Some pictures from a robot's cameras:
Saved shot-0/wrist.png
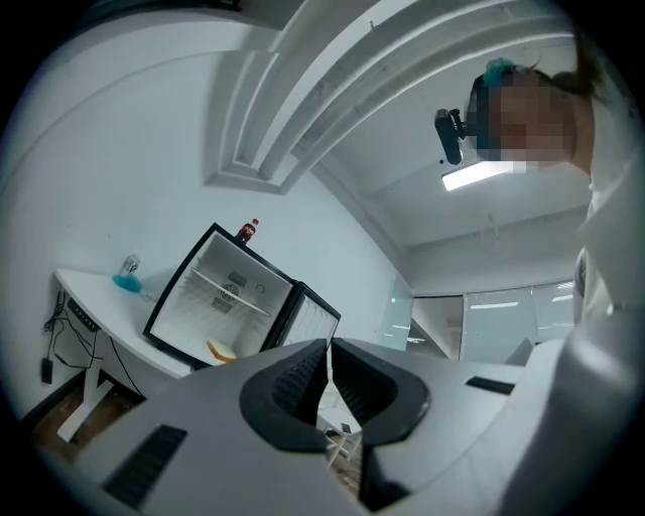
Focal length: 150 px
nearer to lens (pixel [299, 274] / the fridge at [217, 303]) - the fridge at [217, 303]
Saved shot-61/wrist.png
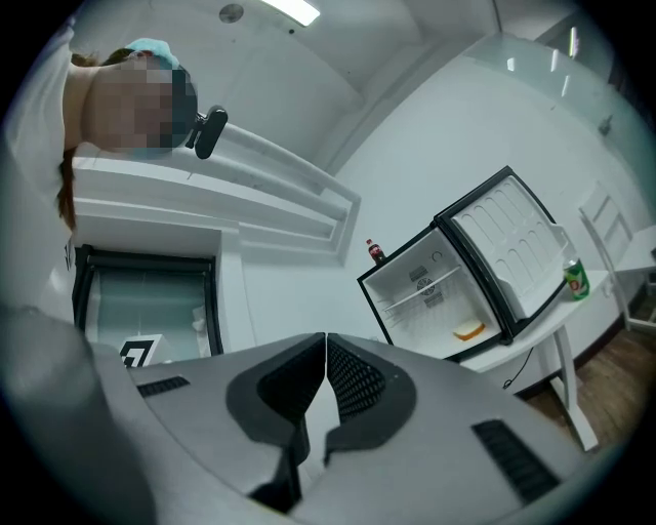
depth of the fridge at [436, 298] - 2 feet
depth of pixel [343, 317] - 4 feet
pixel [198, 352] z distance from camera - 2 feet
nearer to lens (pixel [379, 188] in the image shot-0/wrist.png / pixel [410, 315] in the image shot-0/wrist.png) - pixel [379, 188] in the image shot-0/wrist.png
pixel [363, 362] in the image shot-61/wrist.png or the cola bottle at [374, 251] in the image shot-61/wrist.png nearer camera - pixel [363, 362] in the image shot-61/wrist.png
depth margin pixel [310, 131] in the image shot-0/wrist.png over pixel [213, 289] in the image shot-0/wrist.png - 3 feet
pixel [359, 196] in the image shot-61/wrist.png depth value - 4 feet
